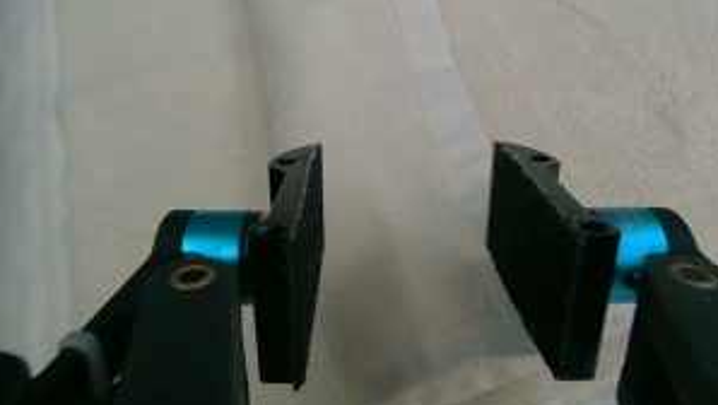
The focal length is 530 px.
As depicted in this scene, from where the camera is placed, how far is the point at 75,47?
223 mm

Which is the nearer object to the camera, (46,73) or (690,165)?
(690,165)

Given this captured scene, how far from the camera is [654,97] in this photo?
0.168 meters

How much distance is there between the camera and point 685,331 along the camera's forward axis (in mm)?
59

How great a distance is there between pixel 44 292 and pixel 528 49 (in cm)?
18.1

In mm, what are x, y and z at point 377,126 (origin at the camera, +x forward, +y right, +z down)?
(177, 6, -26)

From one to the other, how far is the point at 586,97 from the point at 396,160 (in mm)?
67

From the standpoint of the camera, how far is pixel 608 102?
16.9 cm

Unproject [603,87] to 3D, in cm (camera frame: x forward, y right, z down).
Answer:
(17.2, 8.1, -3.8)

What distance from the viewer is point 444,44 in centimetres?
19.1

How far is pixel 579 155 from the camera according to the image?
0.529 ft

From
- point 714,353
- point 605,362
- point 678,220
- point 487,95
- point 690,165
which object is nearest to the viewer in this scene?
point 714,353

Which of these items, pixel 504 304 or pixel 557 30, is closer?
pixel 504 304

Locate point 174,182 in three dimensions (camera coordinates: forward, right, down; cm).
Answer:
(17.9, -6.3, -0.7)

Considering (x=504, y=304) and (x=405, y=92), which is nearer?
(x=504, y=304)

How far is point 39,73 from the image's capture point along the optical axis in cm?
21.7

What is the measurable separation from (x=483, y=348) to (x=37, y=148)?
0.175 meters

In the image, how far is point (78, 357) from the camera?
0.062 meters

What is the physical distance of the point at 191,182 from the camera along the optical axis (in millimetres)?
178

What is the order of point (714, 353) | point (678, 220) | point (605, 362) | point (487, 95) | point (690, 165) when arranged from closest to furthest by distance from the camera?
point (714, 353), point (678, 220), point (605, 362), point (690, 165), point (487, 95)

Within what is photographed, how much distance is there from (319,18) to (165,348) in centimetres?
17.4
